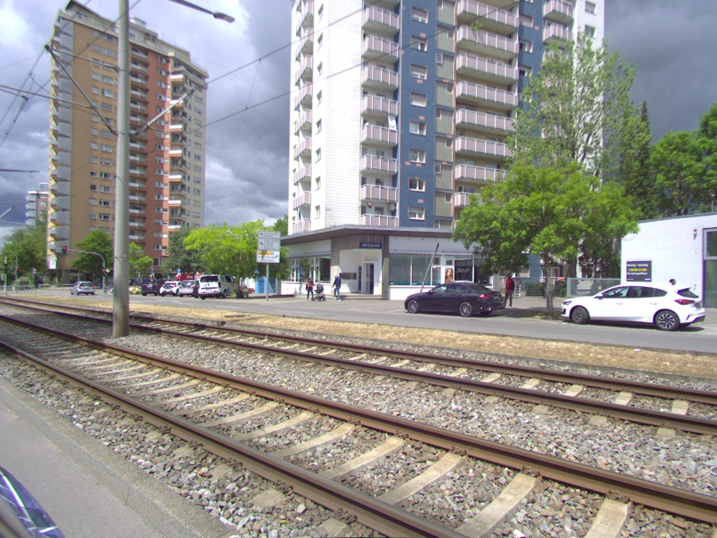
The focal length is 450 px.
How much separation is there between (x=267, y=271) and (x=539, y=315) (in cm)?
2219

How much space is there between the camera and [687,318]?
1349 centimetres

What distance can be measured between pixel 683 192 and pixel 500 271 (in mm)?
32561

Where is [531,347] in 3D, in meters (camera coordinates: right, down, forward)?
(3.68, 1.62, 9.42)

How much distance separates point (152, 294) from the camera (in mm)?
48023

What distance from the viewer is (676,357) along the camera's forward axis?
27.3 ft

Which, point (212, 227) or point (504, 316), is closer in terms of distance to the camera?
point (504, 316)

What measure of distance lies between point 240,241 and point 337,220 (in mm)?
11308

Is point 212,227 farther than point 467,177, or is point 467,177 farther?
point 467,177

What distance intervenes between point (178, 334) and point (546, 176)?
14.4m

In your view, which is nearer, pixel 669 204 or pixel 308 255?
pixel 308 255

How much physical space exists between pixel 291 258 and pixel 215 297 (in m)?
8.19

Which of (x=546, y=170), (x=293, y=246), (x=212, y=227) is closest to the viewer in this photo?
(x=546, y=170)

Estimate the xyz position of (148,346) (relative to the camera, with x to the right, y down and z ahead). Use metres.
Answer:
(-5.00, 1.79, 10.77)

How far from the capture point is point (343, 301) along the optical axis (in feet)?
98.9

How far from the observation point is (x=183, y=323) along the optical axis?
16.6 meters

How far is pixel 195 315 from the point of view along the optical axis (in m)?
18.7

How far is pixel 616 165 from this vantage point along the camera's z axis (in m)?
35.1

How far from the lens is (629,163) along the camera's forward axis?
3183 centimetres

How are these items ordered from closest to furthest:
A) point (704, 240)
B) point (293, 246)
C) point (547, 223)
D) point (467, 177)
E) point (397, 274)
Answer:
point (547, 223), point (704, 240), point (397, 274), point (293, 246), point (467, 177)

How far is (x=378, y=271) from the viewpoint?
104ft

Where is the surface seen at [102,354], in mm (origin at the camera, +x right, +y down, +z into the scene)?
(-5623, 1833, 9930)

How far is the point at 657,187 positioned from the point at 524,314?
26870mm
